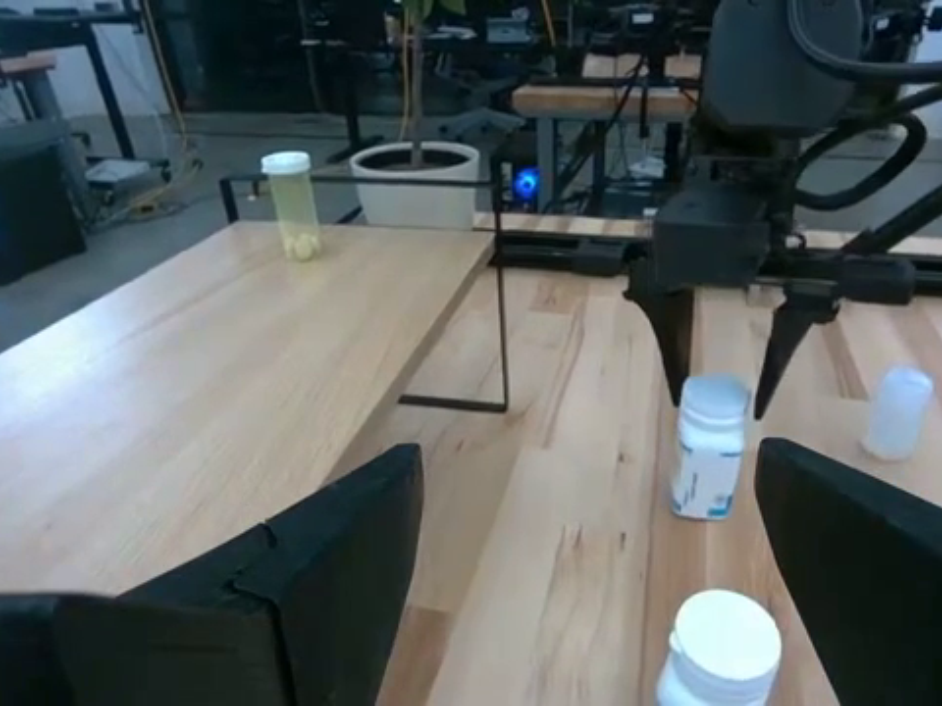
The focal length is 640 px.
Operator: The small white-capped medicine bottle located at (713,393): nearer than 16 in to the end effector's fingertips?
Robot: yes
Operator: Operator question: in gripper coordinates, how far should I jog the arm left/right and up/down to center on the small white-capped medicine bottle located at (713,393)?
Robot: right: 3.9 in; down: 3.7 in
